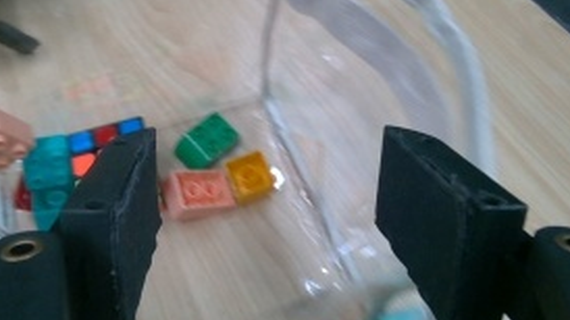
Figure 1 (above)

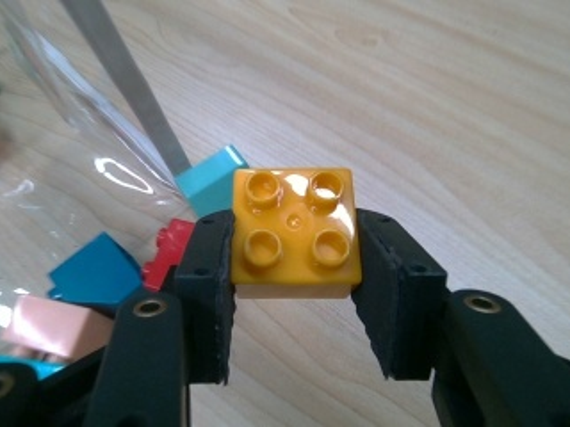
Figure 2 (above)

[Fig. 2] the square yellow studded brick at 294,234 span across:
3 centimetres
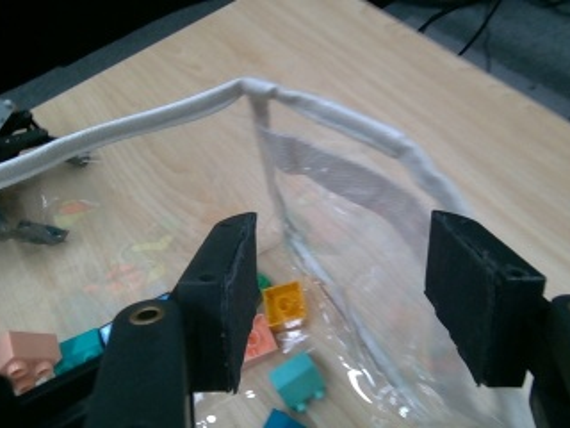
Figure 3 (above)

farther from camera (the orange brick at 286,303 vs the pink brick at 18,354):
the orange brick
